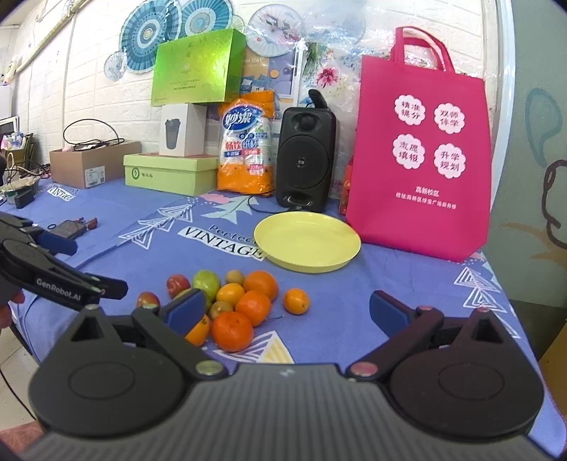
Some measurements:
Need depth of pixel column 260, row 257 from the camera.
425 millimeters.
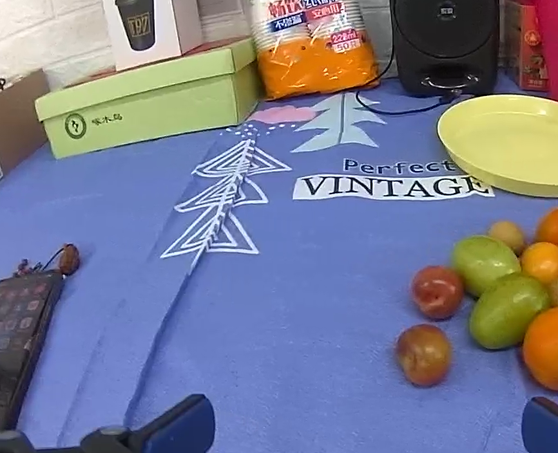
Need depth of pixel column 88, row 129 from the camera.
602 millimeters.
